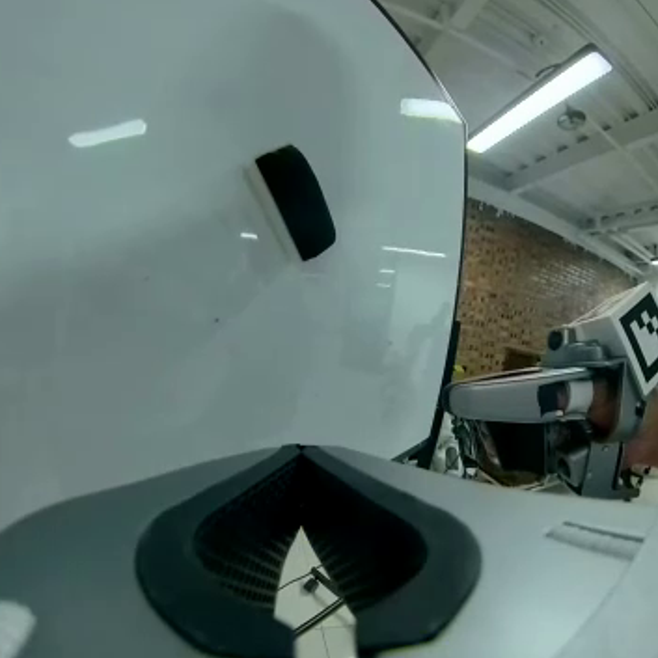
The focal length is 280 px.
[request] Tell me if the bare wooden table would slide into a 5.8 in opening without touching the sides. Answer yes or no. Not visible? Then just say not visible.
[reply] not visible
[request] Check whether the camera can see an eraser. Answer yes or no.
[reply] Yes
